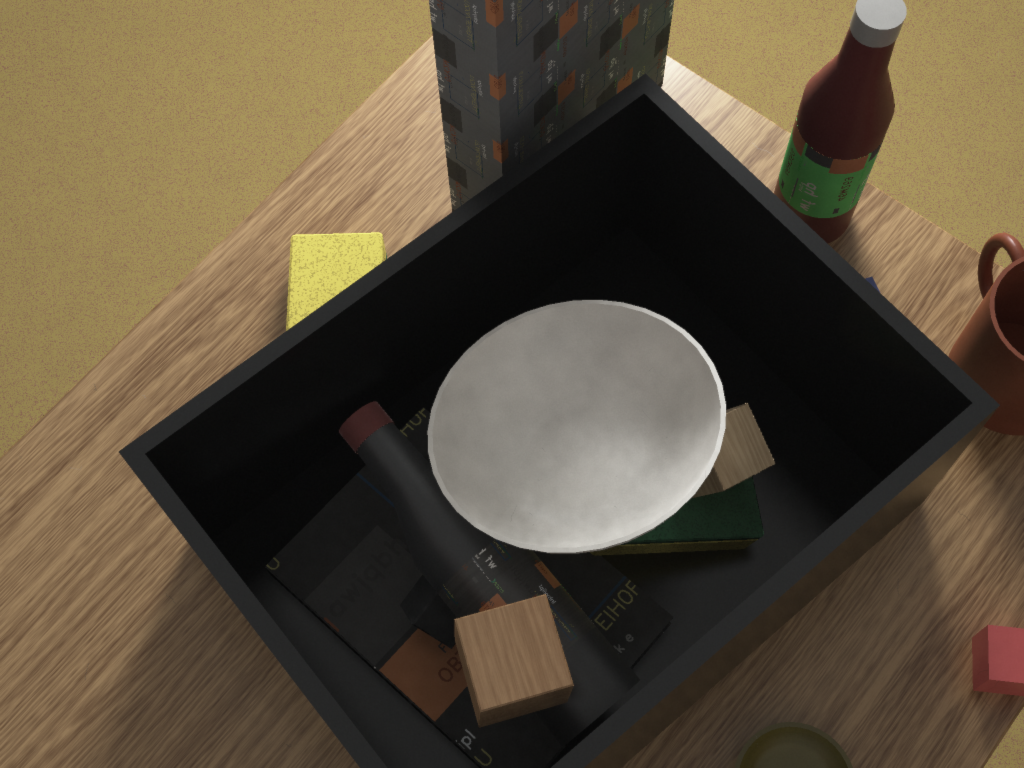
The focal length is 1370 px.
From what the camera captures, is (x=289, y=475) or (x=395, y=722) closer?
(x=395, y=722)

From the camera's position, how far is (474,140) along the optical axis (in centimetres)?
90.8

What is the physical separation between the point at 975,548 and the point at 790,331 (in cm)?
19.2

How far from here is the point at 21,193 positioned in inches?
79.15

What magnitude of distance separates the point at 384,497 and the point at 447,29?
0.309 meters

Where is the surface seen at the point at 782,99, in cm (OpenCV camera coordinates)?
(40.5, -42.6, 205.3)

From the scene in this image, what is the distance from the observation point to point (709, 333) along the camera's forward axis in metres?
0.984

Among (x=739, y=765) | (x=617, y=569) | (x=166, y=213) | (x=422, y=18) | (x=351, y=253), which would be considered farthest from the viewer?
(x=422, y=18)

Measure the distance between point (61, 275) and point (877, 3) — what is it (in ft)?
4.683

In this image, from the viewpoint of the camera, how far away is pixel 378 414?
83.7cm

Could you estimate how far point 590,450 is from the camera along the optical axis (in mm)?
839

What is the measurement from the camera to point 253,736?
87.7 centimetres

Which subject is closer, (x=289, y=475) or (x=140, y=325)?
(x=289, y=475)

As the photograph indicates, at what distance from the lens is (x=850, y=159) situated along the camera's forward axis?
35.78 inches

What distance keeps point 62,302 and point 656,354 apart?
1.314m

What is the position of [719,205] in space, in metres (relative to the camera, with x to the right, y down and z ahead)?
(0.133, -0.114, 0.879)

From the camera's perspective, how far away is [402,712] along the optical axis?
0.879 metres

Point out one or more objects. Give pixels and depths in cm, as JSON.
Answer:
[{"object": "block", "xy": [513, 660], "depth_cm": 72.6}, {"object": "bottle", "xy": [842, 122], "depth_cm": 88.0}]
